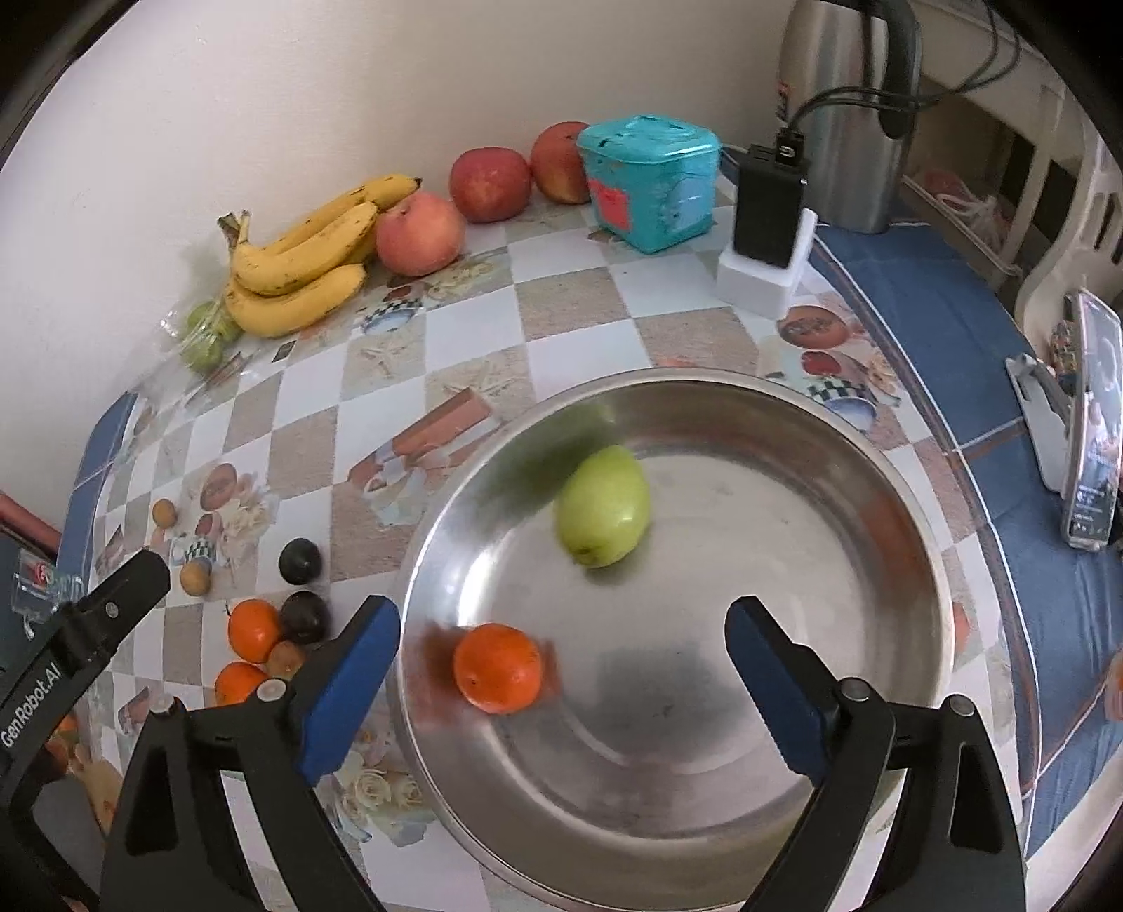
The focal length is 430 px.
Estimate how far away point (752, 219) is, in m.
0.189
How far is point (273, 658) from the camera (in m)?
0.172
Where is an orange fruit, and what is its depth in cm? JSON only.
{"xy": [497, 663], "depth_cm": 14.9}
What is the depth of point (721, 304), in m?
0.240
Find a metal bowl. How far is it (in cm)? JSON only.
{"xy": [645, 786], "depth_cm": 14.2}
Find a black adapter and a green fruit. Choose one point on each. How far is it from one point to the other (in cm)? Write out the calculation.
Black adapter: pixel (770, 172), depth ≈ 15.7 cm
Green fruit: pixel (602, 511), depth ≈ 16.2 cm
Offset across the image ≈ 19.1 cm
Depth offset = 16.2 - 15.7 = 0.5 cm
Straight-line distance = sqrt(offset across the image^2 + depth offset^2) = sqrt(19.1^2 + 0.5^2) = 19.1 cm
